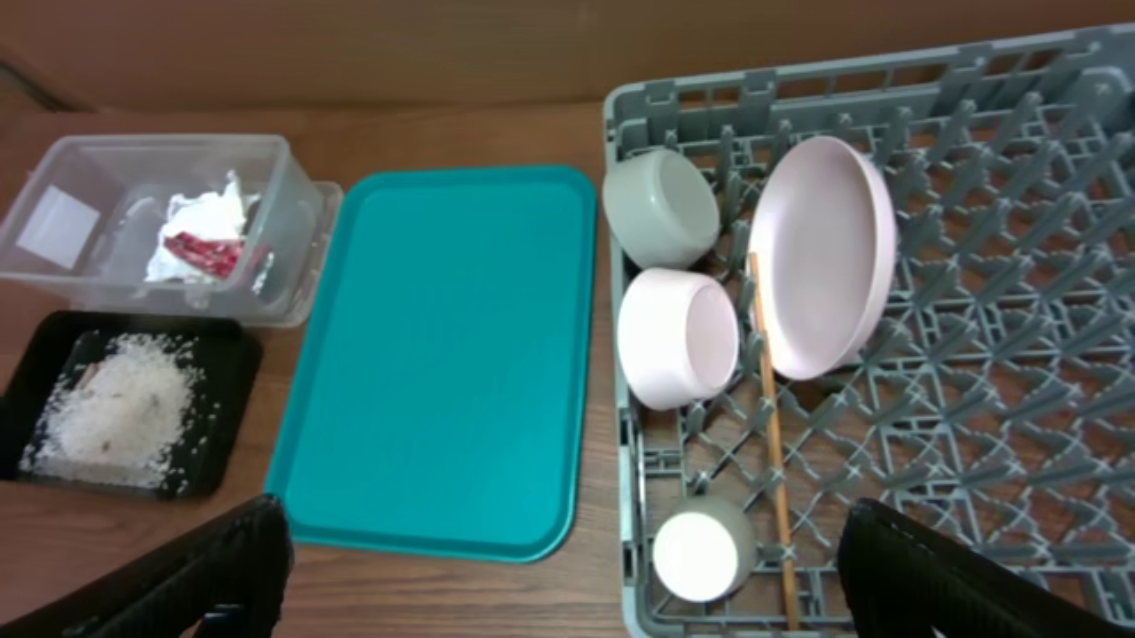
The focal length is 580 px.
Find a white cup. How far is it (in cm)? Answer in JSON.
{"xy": [701, 553], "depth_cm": 37.7}
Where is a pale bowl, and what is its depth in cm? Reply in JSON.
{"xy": [678, 337], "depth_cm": 42.1}
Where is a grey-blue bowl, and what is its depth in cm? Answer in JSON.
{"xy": [660, 204], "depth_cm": 47.0}
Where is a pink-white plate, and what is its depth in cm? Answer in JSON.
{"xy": [820, 250], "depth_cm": 45.6}
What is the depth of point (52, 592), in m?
0.560
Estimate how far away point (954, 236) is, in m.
0.544
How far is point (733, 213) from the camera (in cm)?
58.2
